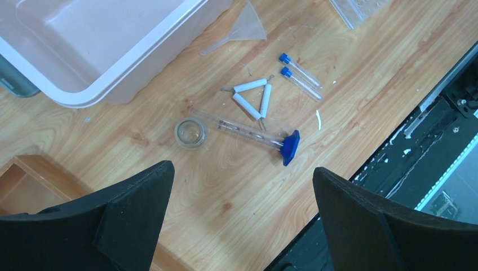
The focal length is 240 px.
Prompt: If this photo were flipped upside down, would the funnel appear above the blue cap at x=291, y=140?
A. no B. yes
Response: A. no

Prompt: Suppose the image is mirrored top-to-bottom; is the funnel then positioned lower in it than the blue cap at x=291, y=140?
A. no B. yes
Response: B. yes

